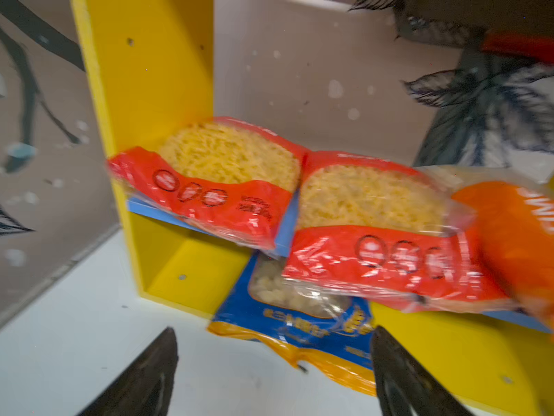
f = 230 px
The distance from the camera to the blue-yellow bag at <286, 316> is 9.9 inches.
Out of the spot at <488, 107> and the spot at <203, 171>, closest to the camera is the spot at <203, 171>.
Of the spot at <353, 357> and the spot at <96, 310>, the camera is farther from the spot at <96, 310>.
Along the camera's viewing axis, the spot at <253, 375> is 10.1 inches out.
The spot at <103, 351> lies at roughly 9.8 inches from the camera.
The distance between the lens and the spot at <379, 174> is 9.9 inches.
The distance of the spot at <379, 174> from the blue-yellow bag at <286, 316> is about 6.8 inches.
